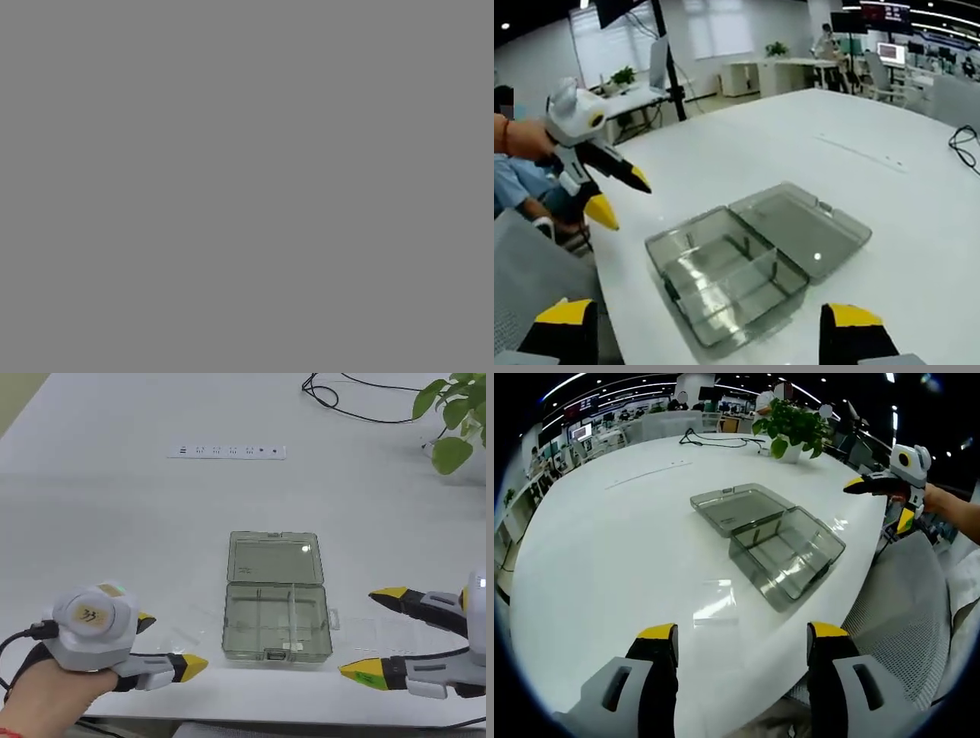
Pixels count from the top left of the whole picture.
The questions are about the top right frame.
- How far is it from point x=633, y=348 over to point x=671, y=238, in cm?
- 14 cm
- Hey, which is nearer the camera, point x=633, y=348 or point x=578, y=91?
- point x=633, y=348
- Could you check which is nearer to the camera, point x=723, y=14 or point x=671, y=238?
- point x=671, y=238
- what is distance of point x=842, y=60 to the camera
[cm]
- 349 cm
